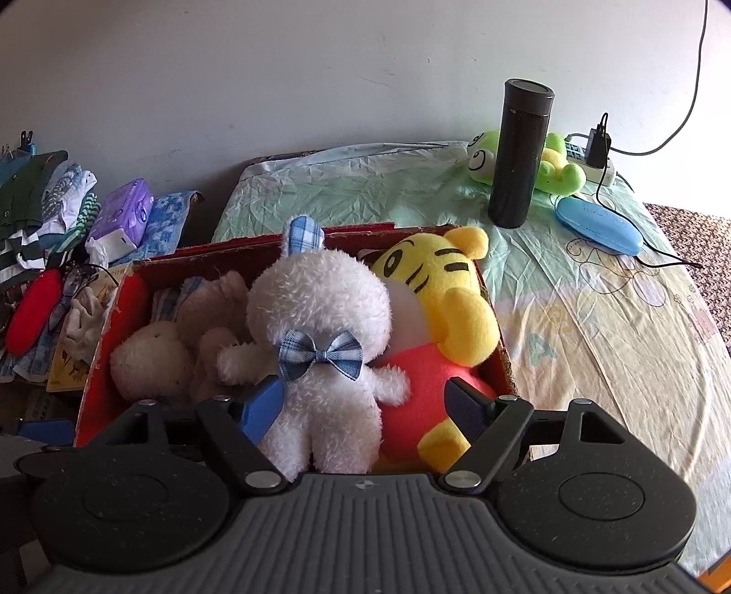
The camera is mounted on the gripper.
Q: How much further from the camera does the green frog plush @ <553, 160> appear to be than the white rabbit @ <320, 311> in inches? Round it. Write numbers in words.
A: eleven inches
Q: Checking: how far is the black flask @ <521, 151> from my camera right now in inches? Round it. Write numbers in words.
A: fourteen inches
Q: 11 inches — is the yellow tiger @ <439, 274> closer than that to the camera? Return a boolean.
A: true
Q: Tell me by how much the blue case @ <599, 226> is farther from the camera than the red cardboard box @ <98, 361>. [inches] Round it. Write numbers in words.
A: eight inches
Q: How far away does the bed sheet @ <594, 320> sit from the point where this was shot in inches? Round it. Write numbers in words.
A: thirteen inches
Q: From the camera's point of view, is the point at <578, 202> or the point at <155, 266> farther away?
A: the point at <578, 202>
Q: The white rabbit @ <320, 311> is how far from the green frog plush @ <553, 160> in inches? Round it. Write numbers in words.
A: nineteen inches
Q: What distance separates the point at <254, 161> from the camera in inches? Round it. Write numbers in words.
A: twenty-four inches
